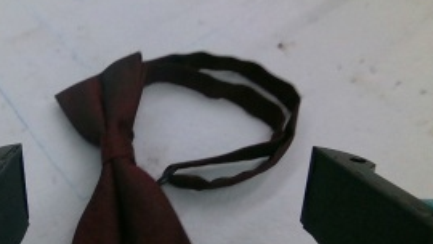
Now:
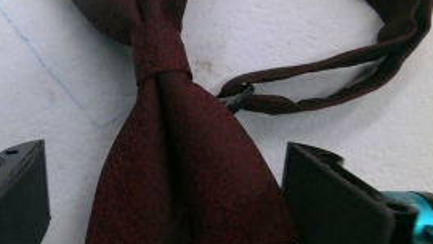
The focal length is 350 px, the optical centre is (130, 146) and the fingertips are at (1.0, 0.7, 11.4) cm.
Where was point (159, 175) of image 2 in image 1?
[112, 220]
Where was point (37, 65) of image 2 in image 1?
[47, 161]
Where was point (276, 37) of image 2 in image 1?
[202, 143]
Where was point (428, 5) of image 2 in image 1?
[293, 122]
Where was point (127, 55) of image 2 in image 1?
[99, 152]
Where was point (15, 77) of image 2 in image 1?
[32, 169]
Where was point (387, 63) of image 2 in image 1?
[272, 156]
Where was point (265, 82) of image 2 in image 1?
[188, 167]
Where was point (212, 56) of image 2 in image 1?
[159, 155]
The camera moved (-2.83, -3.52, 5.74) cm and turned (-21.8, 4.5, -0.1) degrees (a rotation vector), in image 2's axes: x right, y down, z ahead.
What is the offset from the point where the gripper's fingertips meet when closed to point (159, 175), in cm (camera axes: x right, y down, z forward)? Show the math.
Match in image 1: (112, 220)
Lens distortion: small
With the camera's turn undone = (112, 220) rotated by (21.8, -4.5, 0.1) degrees = (84, 85)
Shift in y = 85 - 175 = -90 px
Pixels from centre = 85 - 146 = -61 px
Depth = (focal length · move down - pixels from centre · move ahead) / shift = (350 · (-3.52) - (-61) · 5.74) / (-90) = (-1232 - (-350.14)) / (-90) = -881.86 / (-90) = 9.8 cm
Right of the camera = (x - centre x) · depth / focal length = (159 - 130) · 9.8 / 350 = 0.8 cm
Down from the camera = (y - centre y) · depth / focal length = (175 - 146) · 9.8 / 350 = 0.8 cm
Offset = (right, down, depth) - fingertips = (0.8, 0.8, 9.8) - (1.0, 0.7, 11.4) = (-0.2, 0.1, -1.6) cm
Would the fingertips close on that exact spot? yes
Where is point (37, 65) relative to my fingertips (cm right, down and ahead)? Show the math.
Match in image 1: (47, 161)
Lens distortion: small
With the camera's turn undone = (47, 161) rotated by (21.8, -4.5, 0.1) degrees = (11, 22)
Shift in y = 22 - 65 = -43 px
Pixels from centre = 22 - 146 = -124 px
Depth = (focal length · move down - pixels from centre · move ahead) / shift = (350 · (-3.52) - (-124) · 5.74) / (-43) = (-1232 - (-711.76)) / (-43) = -520.24 / (-43) = 12.1 cm
Right of the camera = (x - centre x) · depth / focal length = (37 - 130) · 12.1 / 350 = -3.2 cm
Down from the camera = (y - centre y) · depth / focal length = (65 - 146) · 12.1 / 350 = -2.8 cm
Offset = (right, down, depth) - fingertips = (-3.2, -2.8, 12.1) - (1.0, 0.7, 11.4) = (-4.2, -3.5, 0.7) cm
Would the fingertips close on that exact spot? no
